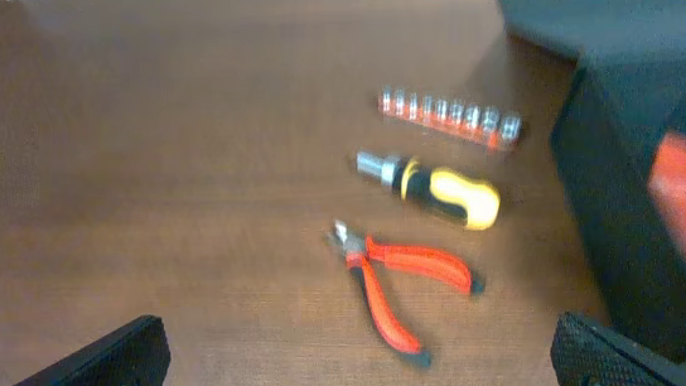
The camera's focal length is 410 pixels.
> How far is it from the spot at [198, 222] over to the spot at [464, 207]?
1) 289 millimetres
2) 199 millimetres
2) 199 millimetres
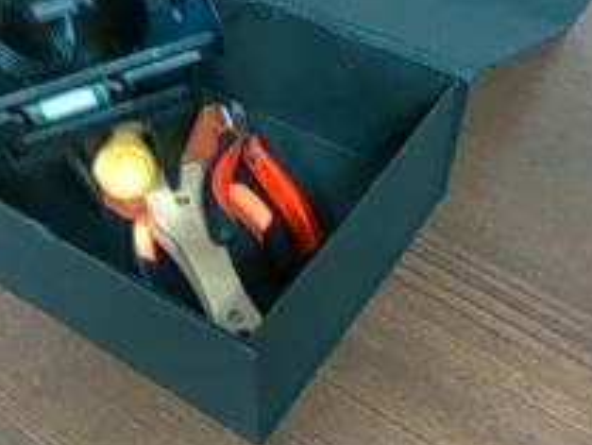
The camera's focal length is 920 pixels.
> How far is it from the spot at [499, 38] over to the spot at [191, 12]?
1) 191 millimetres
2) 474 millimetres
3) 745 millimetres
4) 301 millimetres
4) 301 millimetres
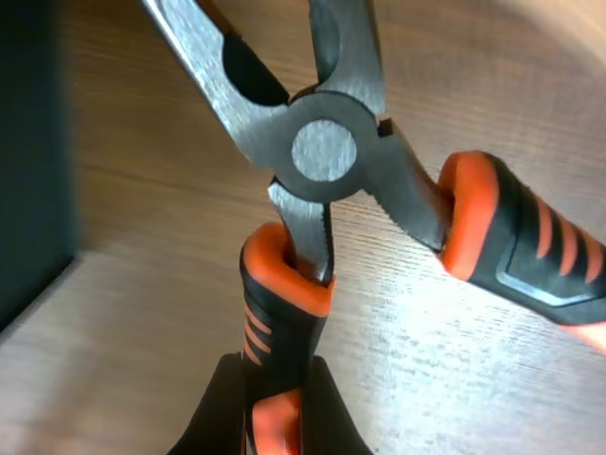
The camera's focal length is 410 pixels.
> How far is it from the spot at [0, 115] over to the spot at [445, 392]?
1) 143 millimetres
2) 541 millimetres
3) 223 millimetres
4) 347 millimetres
3) 223 millimetres
